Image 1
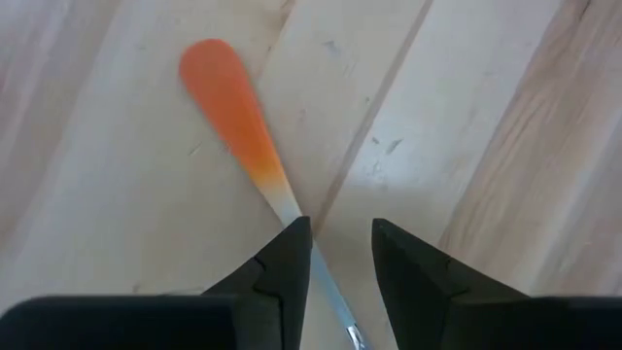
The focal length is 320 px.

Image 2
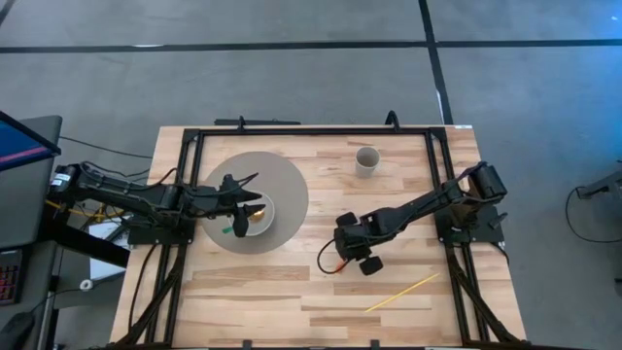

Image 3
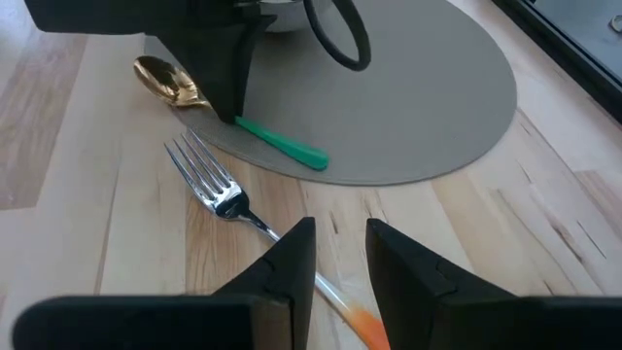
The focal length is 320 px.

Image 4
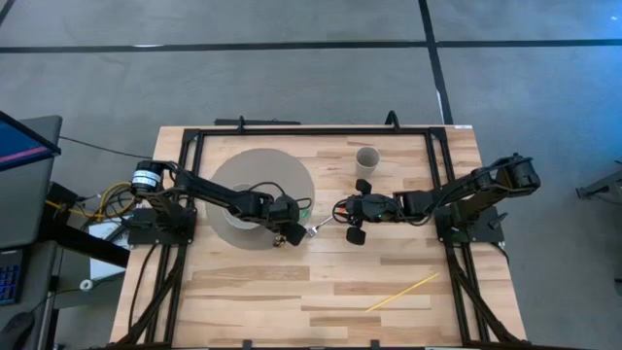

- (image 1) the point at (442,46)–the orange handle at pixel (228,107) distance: 75 millimetres.
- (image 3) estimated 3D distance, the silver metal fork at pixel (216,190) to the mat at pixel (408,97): 193 millimetres.
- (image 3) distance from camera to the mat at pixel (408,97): 296 millimetres.
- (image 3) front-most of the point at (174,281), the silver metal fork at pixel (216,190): The point at (174,281).
